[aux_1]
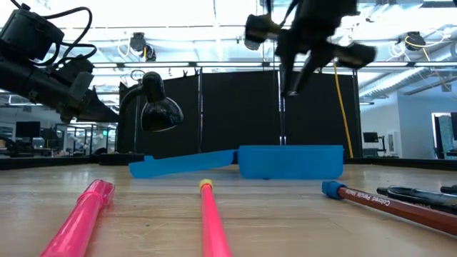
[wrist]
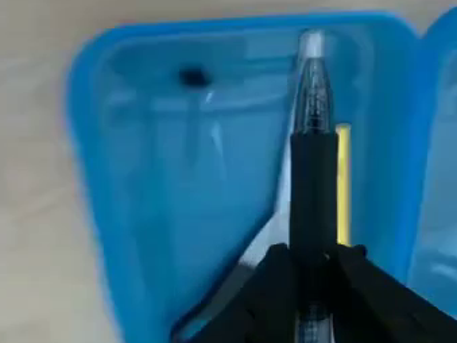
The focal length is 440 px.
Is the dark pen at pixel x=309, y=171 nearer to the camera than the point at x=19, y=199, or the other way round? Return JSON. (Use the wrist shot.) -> {"estimate": "dark pen at pixel x=309, y=171"}
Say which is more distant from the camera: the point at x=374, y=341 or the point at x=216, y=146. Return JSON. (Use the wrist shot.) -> {"estimate": "point at x=216, y=146"}
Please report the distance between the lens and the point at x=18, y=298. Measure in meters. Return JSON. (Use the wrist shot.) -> {"estimate_m": 0.211}
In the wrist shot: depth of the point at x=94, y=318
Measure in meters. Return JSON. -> {"estimate_m": 0.225}
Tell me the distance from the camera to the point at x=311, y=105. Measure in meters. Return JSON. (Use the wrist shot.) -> {"estimate_m": 0.100}
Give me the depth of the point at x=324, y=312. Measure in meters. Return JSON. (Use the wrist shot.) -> {"estimate_m": 0.096}
